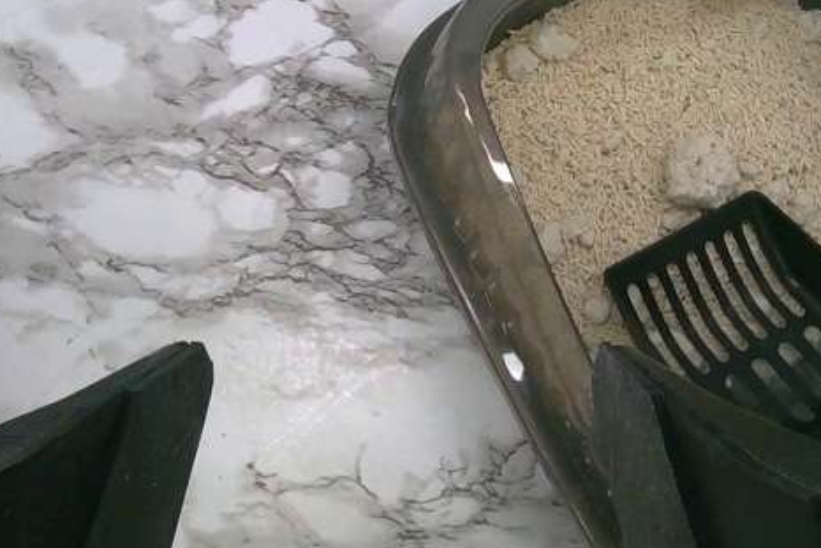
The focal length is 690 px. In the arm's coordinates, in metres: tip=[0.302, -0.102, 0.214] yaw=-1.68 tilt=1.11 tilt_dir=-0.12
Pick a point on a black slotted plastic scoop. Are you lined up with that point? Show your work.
Black slotted plastic scoop: at (735, 300)
Where the gripper would land, going straight down: (413, 405)
Offset right in the picture ≈ 0.161 m
Offset up in the picture ≈ 0.050 m
Picture right, in the arm's axes = (cos(yaw), sin(yaw)) = (cos(-1.68), sin(-1.68)) = (-0.109, -0.994)
Picture up, in the arm's axes = (-sin(yaw), cos(yaw)) = (0.994, -0.109)
Move = offset right × picture right + offset up × picture up = 0.161 × (-0.109, -0.994) + 0.050 × (0.994, -0.109) = (0.032, -0.165) m
Target = tip + move = (0.302, -0.102) + (0.032, -0.165) = (0.334, -0.267) m
Length of the move = √(0.032² + (-0.165)²) = 0.168 m
Lined up (within 0.02 m)? 0.168 ≥ 0.02, so no
